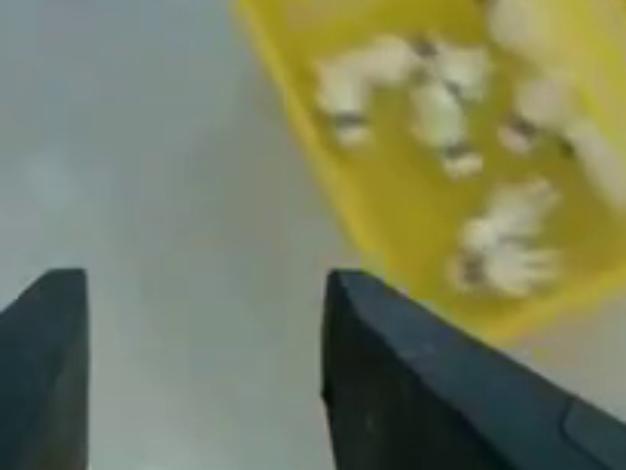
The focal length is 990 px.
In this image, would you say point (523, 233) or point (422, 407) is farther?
point (523, 233)

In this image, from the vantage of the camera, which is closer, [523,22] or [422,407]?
[422,407]

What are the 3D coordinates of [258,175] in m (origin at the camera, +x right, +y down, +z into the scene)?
(-0.021, -0.022, 0.364)

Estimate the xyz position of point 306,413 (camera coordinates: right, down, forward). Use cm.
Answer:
(-0.3, 5.9, 34.1)

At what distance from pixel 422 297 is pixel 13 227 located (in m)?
0.15

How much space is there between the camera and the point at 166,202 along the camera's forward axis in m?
0.36

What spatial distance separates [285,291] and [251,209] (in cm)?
3.2

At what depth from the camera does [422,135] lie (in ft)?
1.17

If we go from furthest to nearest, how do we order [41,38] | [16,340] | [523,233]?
[41,38]
[523,233]
[16,340]

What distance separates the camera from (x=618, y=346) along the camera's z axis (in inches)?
13.61

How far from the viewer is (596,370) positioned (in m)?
0.34

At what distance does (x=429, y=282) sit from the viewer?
0.35m

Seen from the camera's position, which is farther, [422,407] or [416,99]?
[416,99]

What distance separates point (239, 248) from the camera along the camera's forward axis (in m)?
0.36

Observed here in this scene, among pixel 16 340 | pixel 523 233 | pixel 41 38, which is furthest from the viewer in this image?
pixel 41 38

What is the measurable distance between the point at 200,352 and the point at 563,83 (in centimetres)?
15.5

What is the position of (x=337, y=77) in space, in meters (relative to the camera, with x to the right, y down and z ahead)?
(0.008, -0.056, 0.359)

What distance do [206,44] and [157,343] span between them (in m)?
0.12

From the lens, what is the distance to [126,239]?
358 millimetres

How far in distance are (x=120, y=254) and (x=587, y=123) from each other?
6.58 inches

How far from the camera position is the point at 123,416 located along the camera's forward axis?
341 millimetres

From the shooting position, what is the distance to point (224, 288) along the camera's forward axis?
1.158ft
